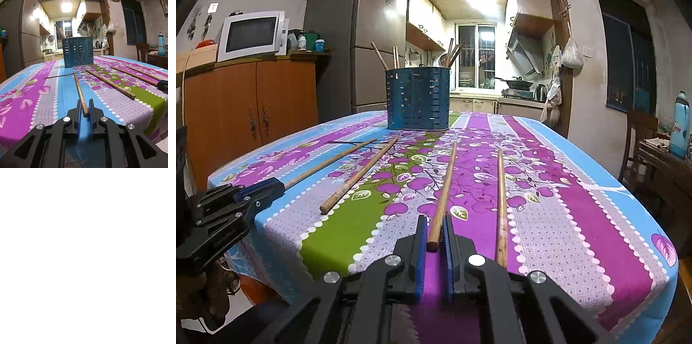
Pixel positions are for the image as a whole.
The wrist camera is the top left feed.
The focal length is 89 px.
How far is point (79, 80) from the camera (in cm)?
24.0
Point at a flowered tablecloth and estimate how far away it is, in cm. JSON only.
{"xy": [27, 96], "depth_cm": 16.8}
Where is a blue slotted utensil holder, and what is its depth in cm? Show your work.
Pixel: (78, 52)
Edges: (63, 53), (93, 50)
Apparent size = √((93 - 63)² + (53 - 50)²) = 30 px
Real size ≈ 14.2 cm
Distance from the camera = focal length · real size / apparent size = 89 · 14.2 / 30 = 42.1 cm
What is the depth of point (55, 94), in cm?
17.2
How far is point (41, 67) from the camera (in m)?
0.507
